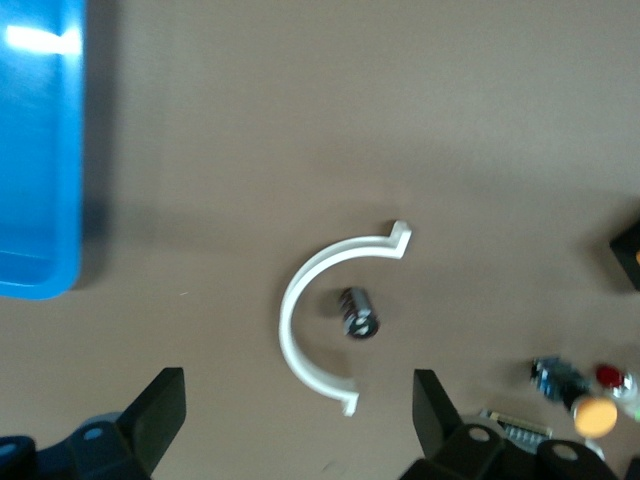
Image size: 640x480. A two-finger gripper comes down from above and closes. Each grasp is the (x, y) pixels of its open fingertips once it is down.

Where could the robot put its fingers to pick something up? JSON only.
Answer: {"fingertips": [[270, 301], [302, 306]]}

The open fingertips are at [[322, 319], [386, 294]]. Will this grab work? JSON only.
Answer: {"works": true}

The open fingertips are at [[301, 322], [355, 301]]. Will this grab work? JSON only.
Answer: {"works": false, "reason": "finger_hits_object"}

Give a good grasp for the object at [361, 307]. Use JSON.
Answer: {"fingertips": [[328, 318], [382, 299]]}

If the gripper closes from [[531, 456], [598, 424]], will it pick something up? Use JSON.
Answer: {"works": false, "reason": "misses"}

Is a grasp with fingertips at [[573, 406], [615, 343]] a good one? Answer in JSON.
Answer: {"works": false, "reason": "finger_hits_object"}

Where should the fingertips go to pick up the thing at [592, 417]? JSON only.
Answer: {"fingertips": [[548, 413], [598, 374]]}

